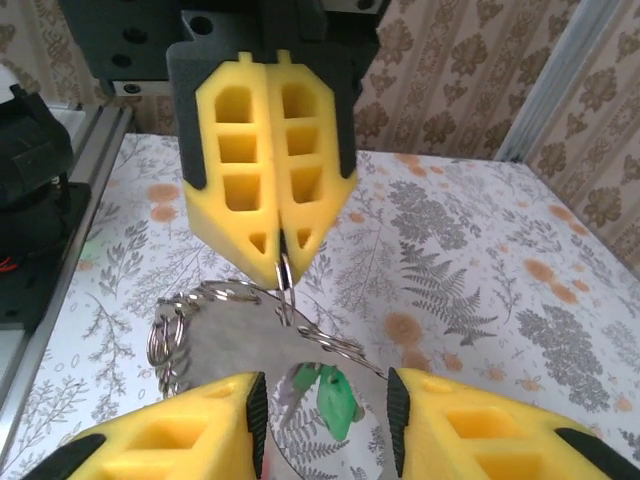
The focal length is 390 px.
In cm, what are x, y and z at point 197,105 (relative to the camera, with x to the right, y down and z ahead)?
(-3.3, -3.6, 10.3)

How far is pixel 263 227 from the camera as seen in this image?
112 millimetres

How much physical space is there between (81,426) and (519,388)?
37.7cm

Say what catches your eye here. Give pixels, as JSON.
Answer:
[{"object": "keyring", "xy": [287, 290]}]

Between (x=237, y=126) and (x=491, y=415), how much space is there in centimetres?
9.2

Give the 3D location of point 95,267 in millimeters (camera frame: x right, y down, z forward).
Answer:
(-226, 28, 384)

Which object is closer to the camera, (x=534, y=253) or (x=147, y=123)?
(x=534, y=253)

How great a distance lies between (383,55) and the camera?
25.25 inches

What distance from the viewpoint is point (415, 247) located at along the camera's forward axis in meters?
0.501

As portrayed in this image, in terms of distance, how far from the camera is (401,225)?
0.530 m

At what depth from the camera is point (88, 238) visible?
411 millimetres

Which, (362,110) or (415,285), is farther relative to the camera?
(362,110)

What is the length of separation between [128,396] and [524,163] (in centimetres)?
80.5

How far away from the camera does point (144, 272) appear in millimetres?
391

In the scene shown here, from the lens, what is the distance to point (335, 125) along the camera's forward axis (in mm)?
119

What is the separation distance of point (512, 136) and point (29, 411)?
0.850m

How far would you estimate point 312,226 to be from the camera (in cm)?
11.7

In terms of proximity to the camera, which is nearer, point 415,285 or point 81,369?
point 81,369
